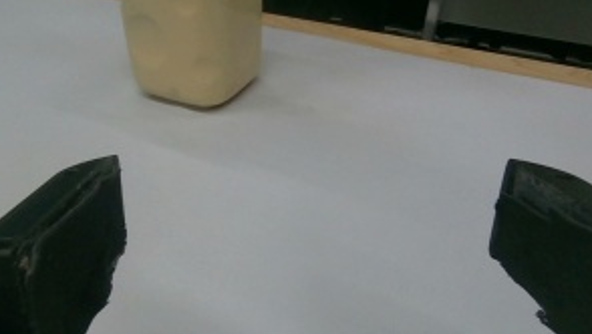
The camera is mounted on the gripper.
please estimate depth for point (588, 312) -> 7.3 cm
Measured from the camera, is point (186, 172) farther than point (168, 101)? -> no
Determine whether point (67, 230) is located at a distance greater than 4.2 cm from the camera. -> yes
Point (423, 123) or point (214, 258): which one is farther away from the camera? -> point (423, 123)
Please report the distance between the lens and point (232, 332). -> 17.7 cm
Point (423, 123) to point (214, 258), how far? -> 18.2 cm
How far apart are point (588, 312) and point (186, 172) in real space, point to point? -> 21.8 cm
